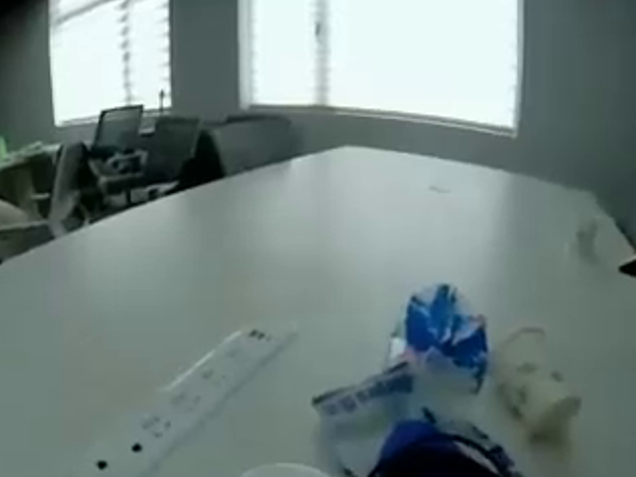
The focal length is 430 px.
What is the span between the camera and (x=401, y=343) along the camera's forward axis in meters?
0.44

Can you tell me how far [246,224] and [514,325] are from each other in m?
0.50

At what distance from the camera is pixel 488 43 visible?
2.09 m

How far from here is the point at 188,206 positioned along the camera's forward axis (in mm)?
907

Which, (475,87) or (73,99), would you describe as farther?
(73,99)

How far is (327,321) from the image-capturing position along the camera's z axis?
48.1 cm

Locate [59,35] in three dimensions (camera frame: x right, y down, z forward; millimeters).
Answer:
(-2749, -2339, 3629)

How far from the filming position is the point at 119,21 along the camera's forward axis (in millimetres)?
3222

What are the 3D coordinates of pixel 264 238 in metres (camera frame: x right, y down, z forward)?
(-0.090, -0.001, 0.713)

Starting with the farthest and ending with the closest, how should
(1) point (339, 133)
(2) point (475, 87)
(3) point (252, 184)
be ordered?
(1) point (339, 133) > (2) point (475, 87) > (3) point (252, 184)

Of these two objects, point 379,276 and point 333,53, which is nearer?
point 379,276

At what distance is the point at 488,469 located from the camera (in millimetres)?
266

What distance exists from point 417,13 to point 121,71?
2617mm

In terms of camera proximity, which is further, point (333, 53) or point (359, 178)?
point (333, 53)

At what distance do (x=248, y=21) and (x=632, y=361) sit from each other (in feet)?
9.85

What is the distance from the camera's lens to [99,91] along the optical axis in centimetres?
357.4

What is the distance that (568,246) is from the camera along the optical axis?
68.6 centimetres

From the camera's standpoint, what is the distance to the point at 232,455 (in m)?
0.30

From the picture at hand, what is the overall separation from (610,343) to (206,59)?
3.13 m

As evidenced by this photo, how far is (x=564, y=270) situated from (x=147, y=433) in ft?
2.03

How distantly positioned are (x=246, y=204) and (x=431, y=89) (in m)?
1.85

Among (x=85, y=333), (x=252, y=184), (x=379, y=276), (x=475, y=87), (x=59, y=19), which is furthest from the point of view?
(x=59, y=19)

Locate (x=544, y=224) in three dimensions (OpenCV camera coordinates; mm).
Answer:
(462, -42, 784)
